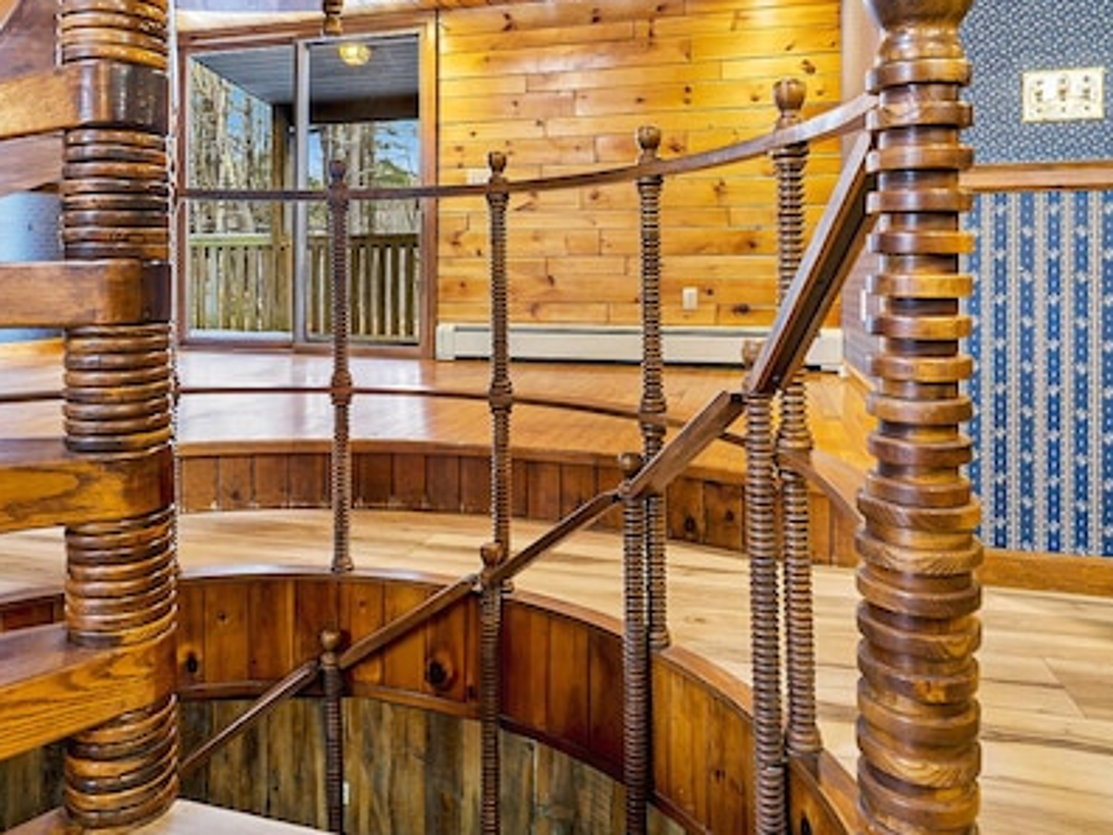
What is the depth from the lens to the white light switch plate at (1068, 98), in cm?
202.0
